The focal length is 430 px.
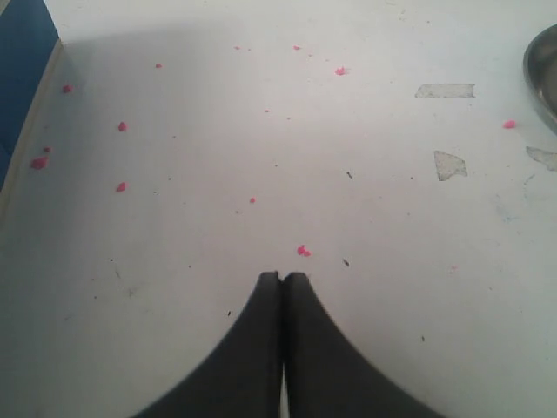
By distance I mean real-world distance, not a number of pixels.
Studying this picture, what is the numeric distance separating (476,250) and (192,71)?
1.012ft

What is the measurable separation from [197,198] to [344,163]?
114 millimetres

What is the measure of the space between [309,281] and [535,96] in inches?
9.73

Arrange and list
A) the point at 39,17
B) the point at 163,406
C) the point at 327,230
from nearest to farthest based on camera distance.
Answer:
the point at 163,406
the point at 327,230
the point at 39,17

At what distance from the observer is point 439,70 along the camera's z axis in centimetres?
40.4

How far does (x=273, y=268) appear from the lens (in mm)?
264

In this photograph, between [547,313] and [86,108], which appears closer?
[547,313]

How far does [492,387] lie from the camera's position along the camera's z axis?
210 millimetres

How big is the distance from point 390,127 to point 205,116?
16.0 cm

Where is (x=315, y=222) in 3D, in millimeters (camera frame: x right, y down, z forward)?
(26, 22, 289)

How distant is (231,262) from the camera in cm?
26.9

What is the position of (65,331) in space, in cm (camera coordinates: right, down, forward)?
(-11.8, 7.9, 24.2)

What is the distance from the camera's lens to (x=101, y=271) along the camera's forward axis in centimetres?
27.0

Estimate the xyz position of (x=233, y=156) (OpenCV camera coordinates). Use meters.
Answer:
(-0.035, -0.027, 0.341)

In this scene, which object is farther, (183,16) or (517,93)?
(183,16)

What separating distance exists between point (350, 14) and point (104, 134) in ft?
0.988

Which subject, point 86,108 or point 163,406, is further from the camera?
point 86,108

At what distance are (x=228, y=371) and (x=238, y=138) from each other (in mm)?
296

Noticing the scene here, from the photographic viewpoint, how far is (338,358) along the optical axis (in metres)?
0.076

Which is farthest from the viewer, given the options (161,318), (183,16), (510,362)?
(183,16)

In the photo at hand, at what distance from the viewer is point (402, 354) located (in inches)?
8.81

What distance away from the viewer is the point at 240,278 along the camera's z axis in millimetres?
261

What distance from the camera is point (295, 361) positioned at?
0.077 metres
